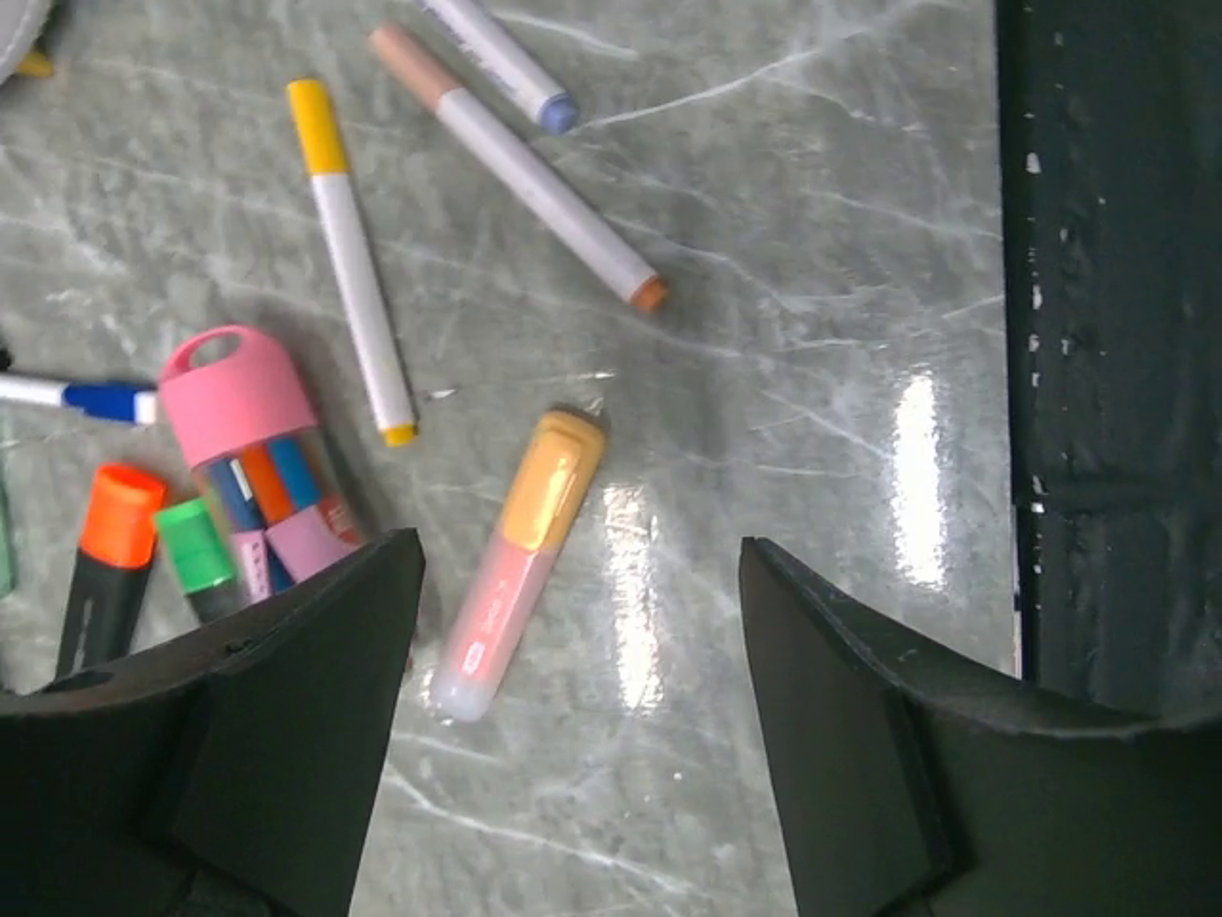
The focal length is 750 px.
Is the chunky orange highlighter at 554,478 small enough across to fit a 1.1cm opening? no
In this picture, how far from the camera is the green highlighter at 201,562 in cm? 27.1
